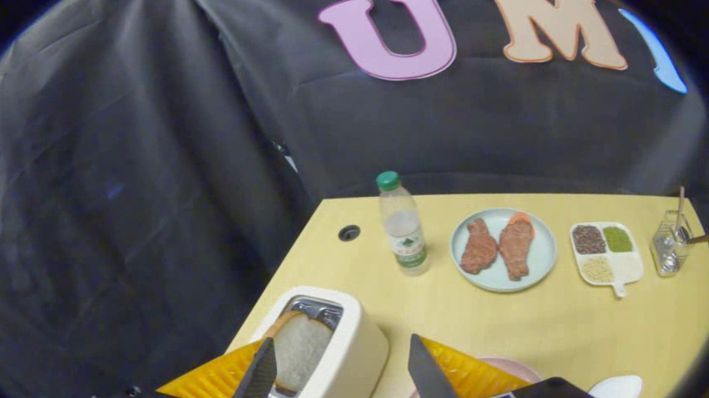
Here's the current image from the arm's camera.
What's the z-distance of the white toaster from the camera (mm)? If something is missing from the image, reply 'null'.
roughly 217mm
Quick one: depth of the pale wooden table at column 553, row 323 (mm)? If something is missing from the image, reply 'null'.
roughly 302mm
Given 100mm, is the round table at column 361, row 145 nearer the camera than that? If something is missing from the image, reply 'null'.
null
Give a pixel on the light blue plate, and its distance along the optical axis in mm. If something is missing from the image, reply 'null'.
column 494, row 279, 414mm
